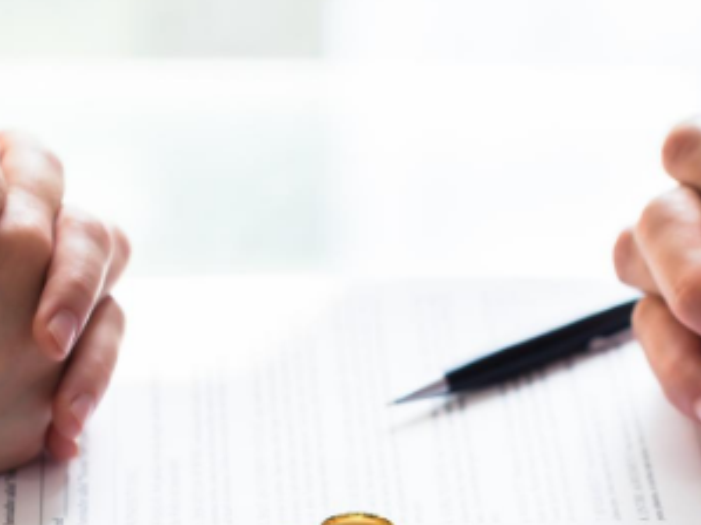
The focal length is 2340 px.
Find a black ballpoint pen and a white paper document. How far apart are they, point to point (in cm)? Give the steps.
Black ballpoint pen: at (528, 355), depth ≈ 73.1 cm
White paper document: at (331, 448), depth ≈ 69.1 cm
Gap across the image ≈ 6.7 cm
Depth gap = 73.1 - 69.1 = 4.0 cm
Straight-line distance = √(gap across the image² + depth gap²) = √(6.7² + 4.0²) = 7.8 cm
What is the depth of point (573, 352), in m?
0.75
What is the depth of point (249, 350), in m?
0.74
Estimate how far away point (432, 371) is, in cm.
72.9
